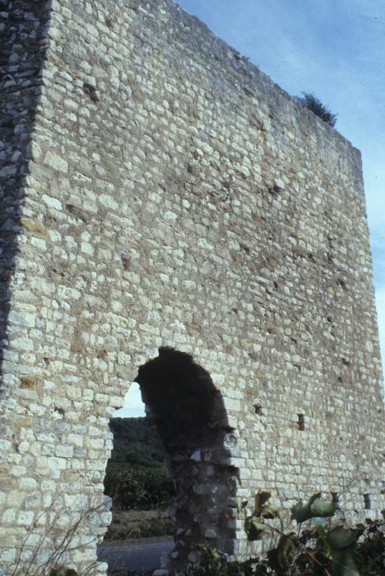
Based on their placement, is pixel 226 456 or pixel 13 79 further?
pixel 226 456

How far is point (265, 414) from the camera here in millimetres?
7906

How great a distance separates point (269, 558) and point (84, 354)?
9.94 feet

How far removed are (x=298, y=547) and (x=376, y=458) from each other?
25.1 ft

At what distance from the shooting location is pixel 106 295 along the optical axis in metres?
6.20

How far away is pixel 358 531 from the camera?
9.39ft

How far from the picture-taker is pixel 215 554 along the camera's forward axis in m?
4.46

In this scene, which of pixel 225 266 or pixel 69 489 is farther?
pixel 225 266

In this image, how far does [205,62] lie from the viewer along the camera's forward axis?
8.32m

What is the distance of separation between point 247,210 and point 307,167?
206cm

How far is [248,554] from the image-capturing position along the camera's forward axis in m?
6.75

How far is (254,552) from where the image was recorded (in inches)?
278

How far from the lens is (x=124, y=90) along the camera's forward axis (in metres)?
6.96

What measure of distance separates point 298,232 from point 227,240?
187 cm

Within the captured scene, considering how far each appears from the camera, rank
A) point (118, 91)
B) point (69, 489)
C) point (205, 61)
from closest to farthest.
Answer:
point (69, 489) → point (118, 91) → point (205, 61)

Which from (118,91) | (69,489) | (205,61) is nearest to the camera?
(69,489)

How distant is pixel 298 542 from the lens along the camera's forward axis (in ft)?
9.67

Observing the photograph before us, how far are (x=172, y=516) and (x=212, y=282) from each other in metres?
2.72

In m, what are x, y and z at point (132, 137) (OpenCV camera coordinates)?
(-0.63, -1.59, 6.92)

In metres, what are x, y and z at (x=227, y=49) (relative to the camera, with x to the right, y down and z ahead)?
(0.48, -3.22, 8.83)

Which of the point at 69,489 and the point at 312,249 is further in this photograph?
the point at 312,249

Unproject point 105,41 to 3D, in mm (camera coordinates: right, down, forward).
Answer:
(-913, -2595, 6844)

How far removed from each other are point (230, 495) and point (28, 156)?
13.5 ft
